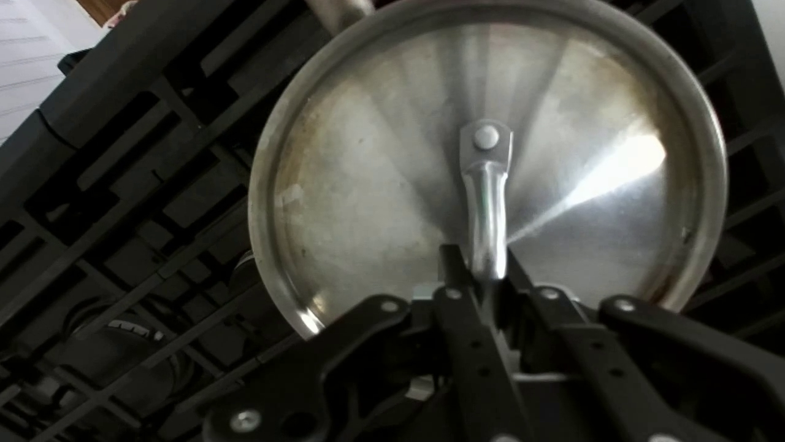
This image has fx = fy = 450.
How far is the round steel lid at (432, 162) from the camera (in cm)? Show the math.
Real span ~ 18.5 cm
Opposite edges: (252, 175), (722, 142)
Span in the image = sqrt((722 - 252)**2 + (175 - 142)**2) = 471 px
Distance from the camera = focal length * real span / span in the image = 450 * 18.5 / 471 = 17.7 cm
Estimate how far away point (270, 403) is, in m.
0.086
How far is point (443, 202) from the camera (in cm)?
17.9
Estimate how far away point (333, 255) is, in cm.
19.6
